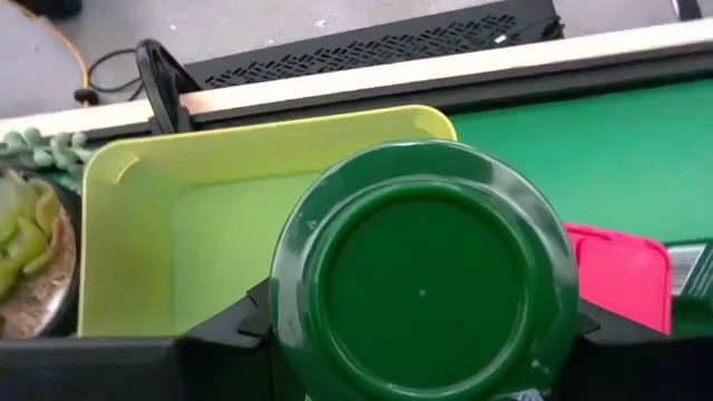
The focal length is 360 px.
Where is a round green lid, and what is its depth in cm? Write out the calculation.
Location: (425, 282)
Edge pixels: (273, 270), (575, 270)
Apparent size = 575 - 273 = 302 px
True size ~ 5.0 cm
Distance = focal length * true size / apparent size = 360 * 5.0 / 302 = 6.0 cm
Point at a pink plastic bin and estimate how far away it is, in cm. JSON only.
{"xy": [622, 260], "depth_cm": 14.7}
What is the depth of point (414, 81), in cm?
23.4
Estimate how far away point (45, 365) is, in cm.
3.5
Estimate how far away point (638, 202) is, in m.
0.234
